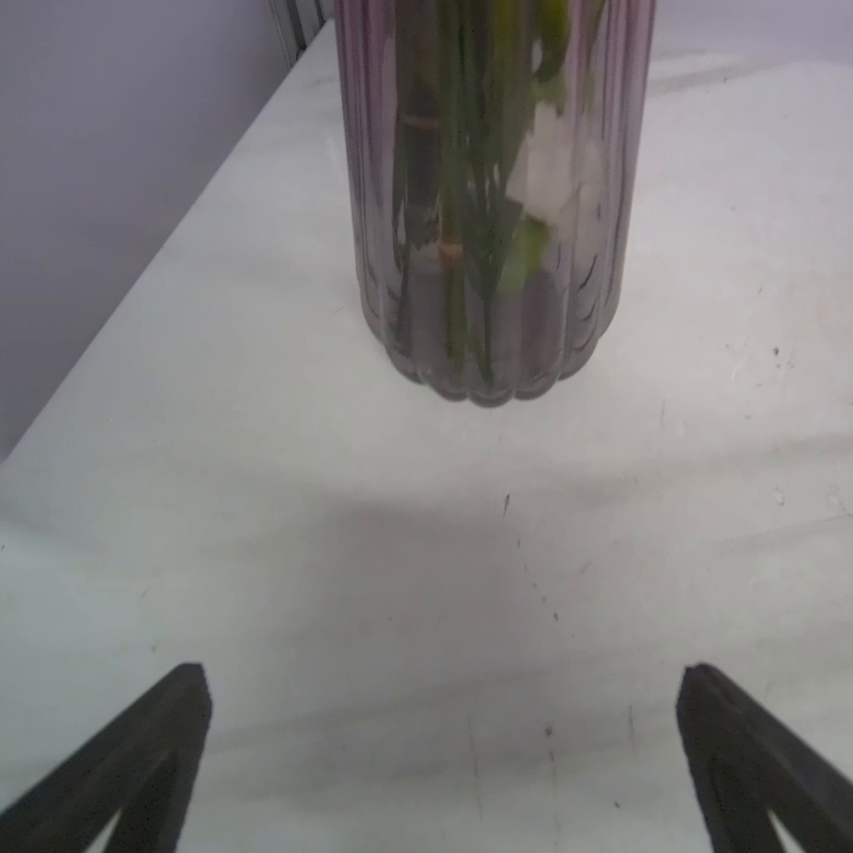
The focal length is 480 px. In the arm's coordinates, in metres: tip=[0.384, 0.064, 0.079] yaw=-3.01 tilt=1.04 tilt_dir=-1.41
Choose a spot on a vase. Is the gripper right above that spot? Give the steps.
Vase: pixel (487, 222)
Going straight down, the gripper lands at: (463, 712)
Error right in the image ≈ 0.011 m
Error up in the image ≈ 0.101 m
Image right, in the arm's axes = (cos(yaw), sin(yaw)) = (cos(-3.01), sin(-3.01)) = (-0.991, -0.131)
Image up, in the arm's axes = (-sin(yaw), cos(yaw)) = (0.131, -0.991)
Move = error right * image right + error up * image up = 0.011 * (-0.991, -0.131) + 0.101 * (0.131, -0.991) = (0.002, -0.102) m
Goal = tip + move = (0.384, 0.064) + (0.002, -0.102) = (0.386, -0.038) m
Length of the move = sqrt(0.002^2 + (-0.102)^2) = 0.102 m
Lined up (within 0.02 m)? 0.102 >= 0.02, so no
